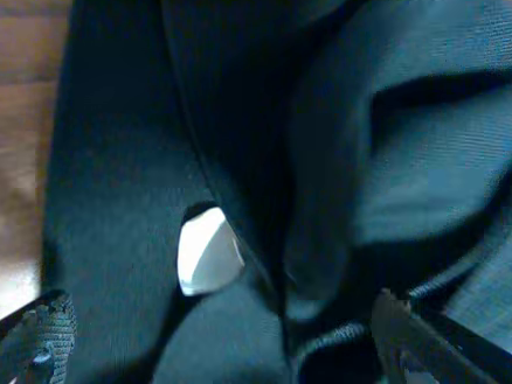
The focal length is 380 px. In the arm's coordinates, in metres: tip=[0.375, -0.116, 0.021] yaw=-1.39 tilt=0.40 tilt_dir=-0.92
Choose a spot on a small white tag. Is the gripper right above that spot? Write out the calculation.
Small white tag: at (208, 251)
Where the gripper would land: (195, 264)
Gap right in the picture ≈ 0.004 m
Gap up in the picture ≈ 0.004 m
Picture right, in the arm's axes = (cos(yaw), sin(yaw)) = (cos(-1.39), sin(-1.39)) = (0.180, -0.984)
Picture up, in the arm's axes = (-sin(yaw), cos(yaw)) = (0.984, 0.180)
Move = gap right * picture right + gap up * picture up = 0.004 * (0.180, -0.984) + 0.004 * (0.984, 0.180) = (0.005, -0.003) m
Goal = tip + move = (0.375, -0.116) + (0.005, -0.003) = (0.380, -0.119) m
Distance to move = sqrt(0.005^2 + (-0.003)^2) = 0.006 m
Lined up (within 0.02 m)? 0.006 < 0.02, so yes
